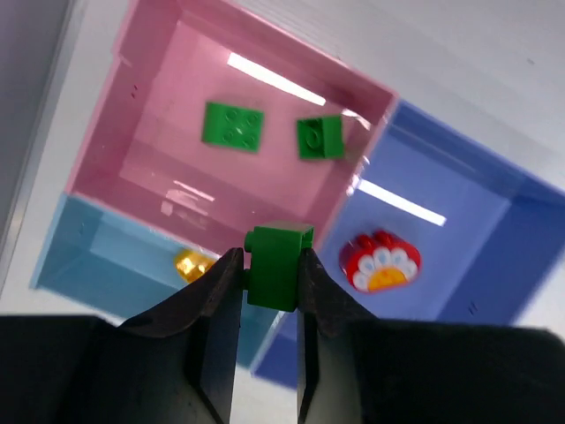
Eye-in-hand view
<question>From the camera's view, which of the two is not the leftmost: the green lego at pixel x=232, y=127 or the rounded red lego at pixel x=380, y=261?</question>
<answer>The rounded red lego.</answer>
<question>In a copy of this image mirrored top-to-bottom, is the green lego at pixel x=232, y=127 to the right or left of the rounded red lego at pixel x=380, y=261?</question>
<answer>Left.</answer>
